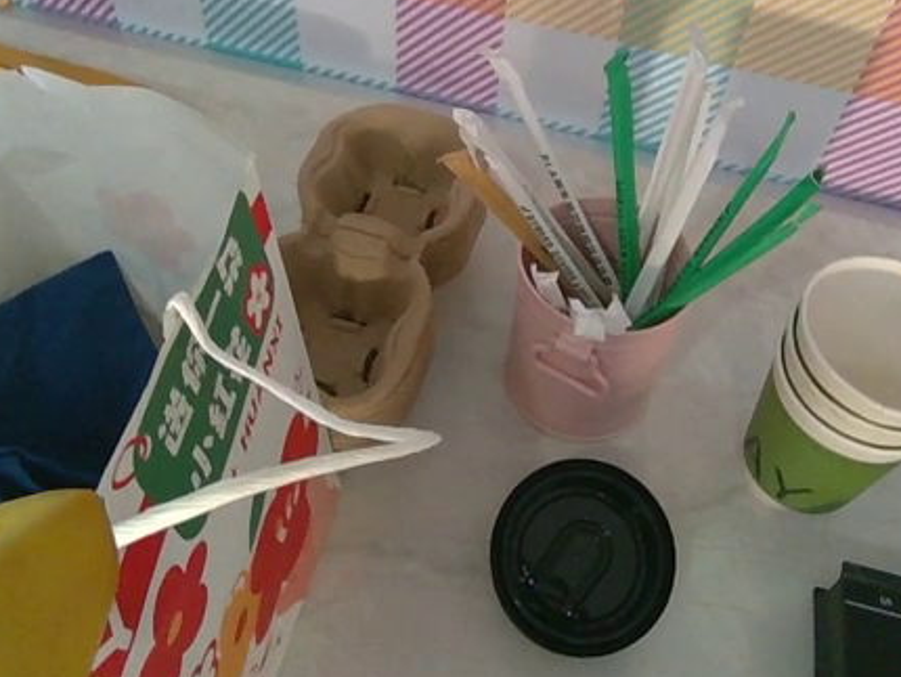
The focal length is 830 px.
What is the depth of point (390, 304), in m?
0.469
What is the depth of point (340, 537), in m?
0.437
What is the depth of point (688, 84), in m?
0.387
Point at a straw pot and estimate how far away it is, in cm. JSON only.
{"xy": [585, 369], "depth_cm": 42.2}
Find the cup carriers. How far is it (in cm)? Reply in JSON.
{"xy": [382, 250], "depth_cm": 45.9}
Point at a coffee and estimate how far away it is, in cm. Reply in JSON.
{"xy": [581, 554], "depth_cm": 41.3}
